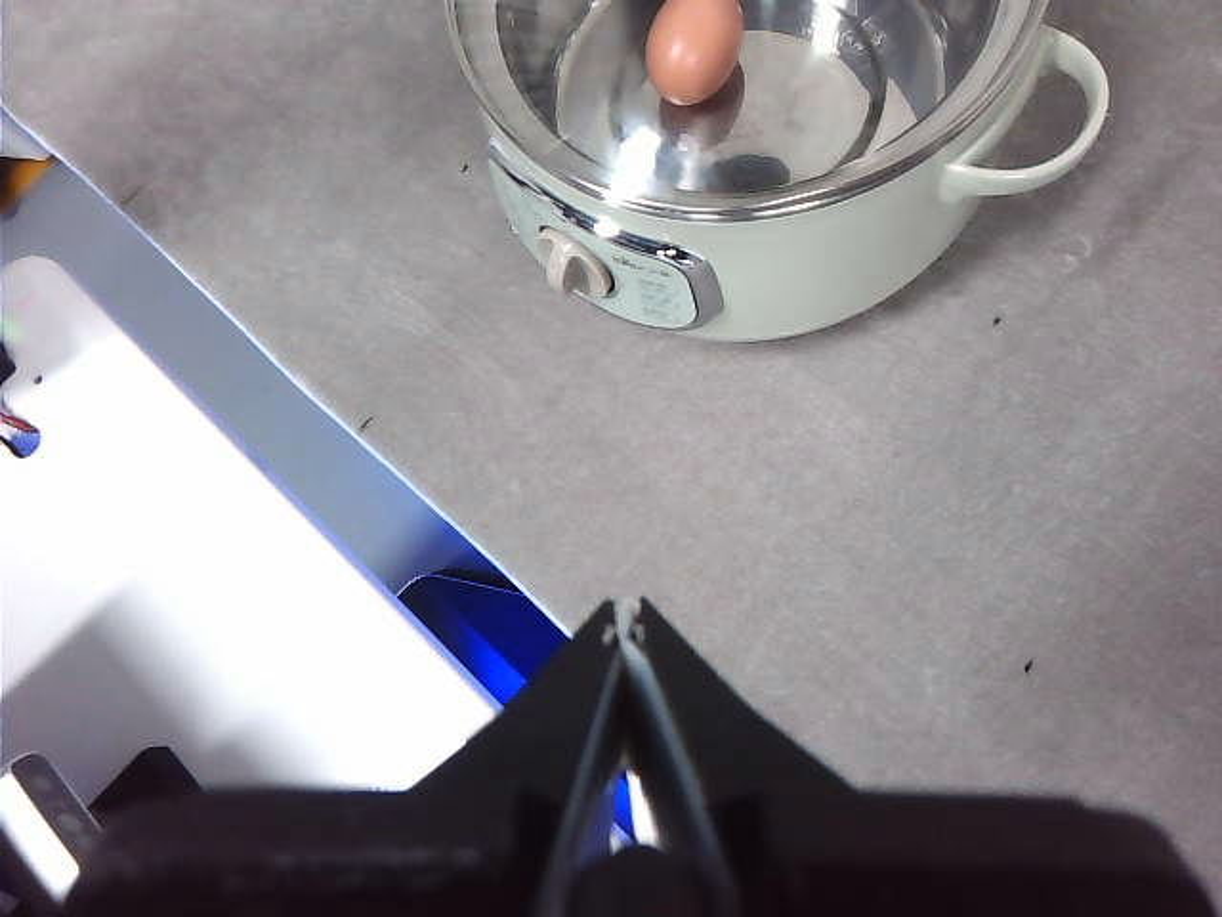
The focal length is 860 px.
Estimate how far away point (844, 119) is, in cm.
43.1
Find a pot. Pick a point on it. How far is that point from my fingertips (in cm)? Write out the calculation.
Where the fingertips would meet: at (625, 621), depth ≈ 13.4 cm
Pot: at (841, 258), depth ≈ 34.9 cm
Ahead = object depth − fingertip depth = 34.9 − 13.4 = 21.5 cm
Right of the fingertips ≈ 8.7 cm
Down from the fingertips ≈ -10.6 cm
Total distance = √(ahead² + right² + down²) = √(21.5² + 8.7² + (-10.6)²) = 25.5 cm
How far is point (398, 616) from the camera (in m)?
0.43
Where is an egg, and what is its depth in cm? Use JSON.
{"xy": [692, 46], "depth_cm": 40.6}
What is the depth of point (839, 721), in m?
0.39
